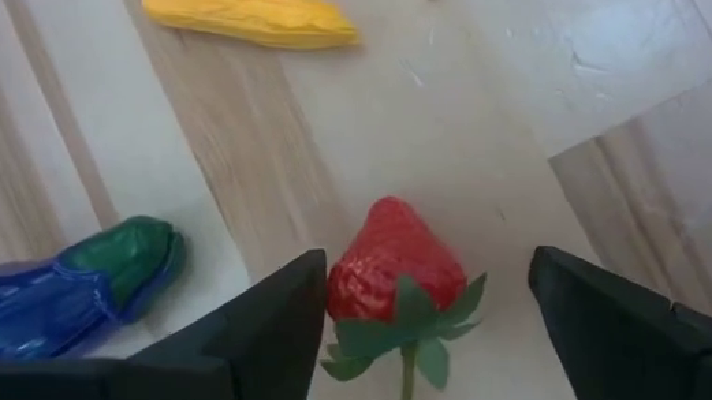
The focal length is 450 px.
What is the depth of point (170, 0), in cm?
12.5
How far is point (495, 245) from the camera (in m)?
0.11
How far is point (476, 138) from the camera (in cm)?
11.4
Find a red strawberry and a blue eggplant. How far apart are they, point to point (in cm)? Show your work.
Red strawberry: pixel (392, 283), depth ~ 8.8 cm
Blue eggplant: pixel (63, 298), depth ~ 12.1 cm
Offset in the image plane ~ 9.1 cm
Depth offset = 12.1 - 8.8 = 3.3 cm
Total distance = sqrt(offset in the image plane**2 + depth offset**2) = sqrt(9.1**2 + 3.3**2) = 9.7 cm
